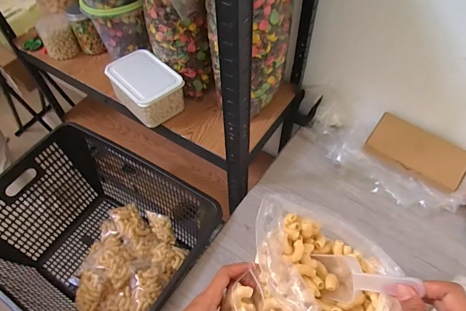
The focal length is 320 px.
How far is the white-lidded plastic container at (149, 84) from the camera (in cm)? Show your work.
Opposite edges: (117, 59), (177, 114)
Actual span ≈ 20.5 cm
Span in the image = √((177 − 117)² + (114 − 59)²) = 81 px
Distance = focal length × actual span ÷ span in the image = 320 × 20.5 ÷ 81 = 81.0 cm
